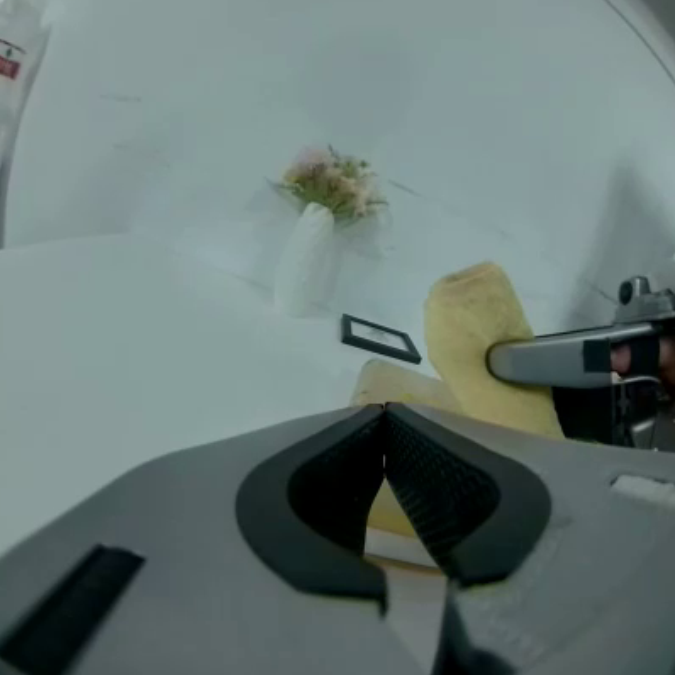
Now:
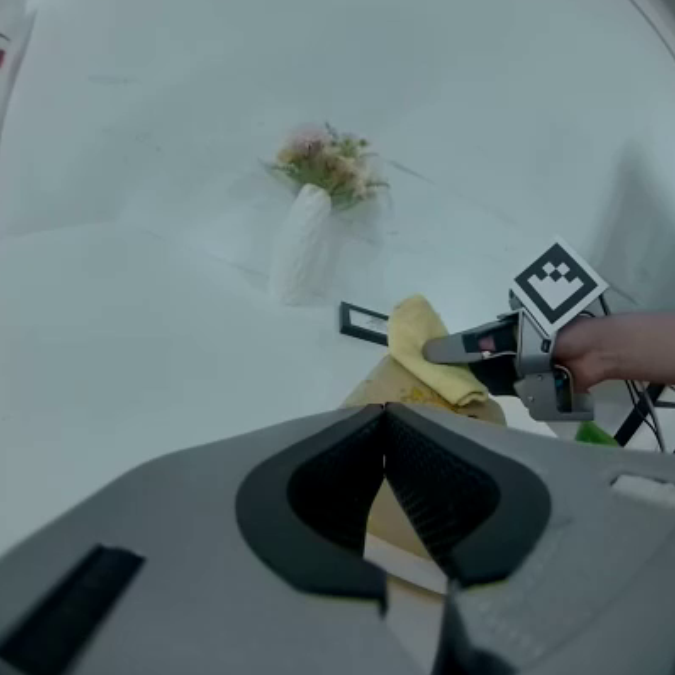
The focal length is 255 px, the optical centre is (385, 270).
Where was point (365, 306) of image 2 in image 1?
[366, 318]
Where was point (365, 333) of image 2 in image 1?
[366, 343]
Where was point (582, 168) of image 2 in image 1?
[575, 183]
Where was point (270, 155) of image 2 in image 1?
[277, 175]
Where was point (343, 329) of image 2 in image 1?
[345, 340]
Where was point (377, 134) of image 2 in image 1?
[375, 153]
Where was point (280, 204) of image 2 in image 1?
[286, 221]
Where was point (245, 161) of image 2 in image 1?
[252, 180]
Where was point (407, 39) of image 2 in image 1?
[405, 64]
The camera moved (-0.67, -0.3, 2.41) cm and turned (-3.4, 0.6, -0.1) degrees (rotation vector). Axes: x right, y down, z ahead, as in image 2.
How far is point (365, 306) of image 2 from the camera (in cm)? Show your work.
In image 1: (366, 318)
Lens distortion: small
Without the rotation = (366, 318) rotated by (3.4, -0.6, 0.1) degrees = (363, 302)
Shift in y = 302 - 306 = -4 px, too small to triangulate
Estimated depth ≈ 56.0 cm
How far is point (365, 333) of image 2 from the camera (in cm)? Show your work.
In image 1: (366, 343)
Lens distortion: small
Without the rotation = (366, 343) rotated by (3.4, -0.6, 0.1) degrees = (364, 327)
Shift in y = 327 - 333 = -6 px, too small to triangulate
Estimated depth ≈ 42.9 cm
